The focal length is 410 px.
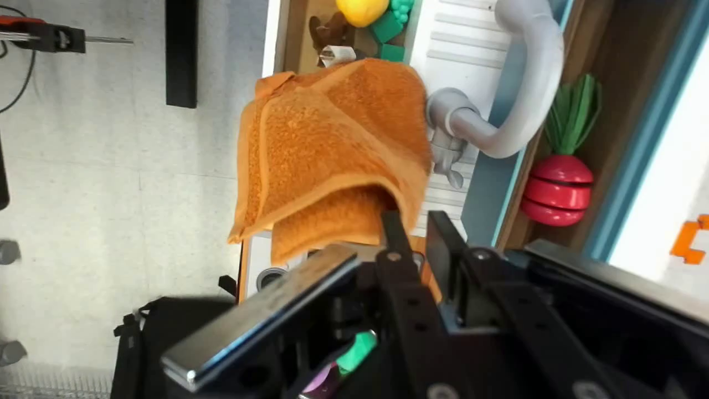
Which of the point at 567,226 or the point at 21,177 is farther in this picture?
the point at 21,177

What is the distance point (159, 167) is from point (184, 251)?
0.825ft

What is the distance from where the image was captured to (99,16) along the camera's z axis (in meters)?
0.94

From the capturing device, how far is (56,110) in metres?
1.01

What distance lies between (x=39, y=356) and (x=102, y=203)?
61.6 cm

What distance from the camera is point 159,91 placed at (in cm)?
99.9

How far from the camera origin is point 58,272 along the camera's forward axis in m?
1.17

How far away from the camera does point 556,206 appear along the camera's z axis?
1.236 ft

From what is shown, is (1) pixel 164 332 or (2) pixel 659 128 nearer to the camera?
(2) pixel 659 128

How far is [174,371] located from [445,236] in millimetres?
93

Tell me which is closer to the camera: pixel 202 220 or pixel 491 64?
pixel 491 64

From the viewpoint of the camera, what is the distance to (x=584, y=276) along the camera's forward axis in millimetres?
111

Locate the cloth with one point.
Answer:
(333, 139)

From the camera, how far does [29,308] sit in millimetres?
1221

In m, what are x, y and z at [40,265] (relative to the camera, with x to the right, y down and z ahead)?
(-0.900, 0.187, 1.166)

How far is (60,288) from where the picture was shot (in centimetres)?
119.4

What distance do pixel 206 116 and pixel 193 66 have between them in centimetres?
12.3

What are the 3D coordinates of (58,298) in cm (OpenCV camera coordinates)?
(-87.6, 29.4, 120.7)
